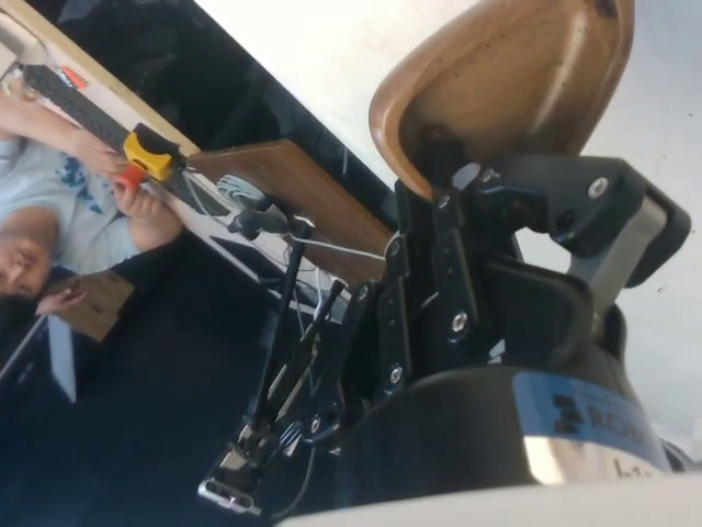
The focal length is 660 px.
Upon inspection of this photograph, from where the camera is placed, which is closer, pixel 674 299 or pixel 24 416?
pixel 674 299

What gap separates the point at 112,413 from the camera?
117.22 inches

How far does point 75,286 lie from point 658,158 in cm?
196.2

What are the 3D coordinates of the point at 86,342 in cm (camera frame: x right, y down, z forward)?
(-128.7, 32.1, 323.6)

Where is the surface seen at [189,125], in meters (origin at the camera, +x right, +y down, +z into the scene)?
(-0.336, -0.306, 1.371)

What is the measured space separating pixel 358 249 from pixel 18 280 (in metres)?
0.913

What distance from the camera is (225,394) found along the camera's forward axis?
2669 mm

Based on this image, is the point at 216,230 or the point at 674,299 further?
the point at 216,230

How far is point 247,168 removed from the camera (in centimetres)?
100.2

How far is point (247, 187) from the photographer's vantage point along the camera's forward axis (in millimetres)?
1064

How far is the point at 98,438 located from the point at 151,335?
502 mm

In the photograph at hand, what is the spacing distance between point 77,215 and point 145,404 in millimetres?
1357

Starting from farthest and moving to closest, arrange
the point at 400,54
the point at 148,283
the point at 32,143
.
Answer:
1. the point at 148,283
2. the point at 32,143
3. the point at 400,54

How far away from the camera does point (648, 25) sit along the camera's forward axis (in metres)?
0.333

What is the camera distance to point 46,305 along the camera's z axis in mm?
2020

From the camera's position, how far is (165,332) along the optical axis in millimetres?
3076

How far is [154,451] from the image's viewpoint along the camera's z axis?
2.662m
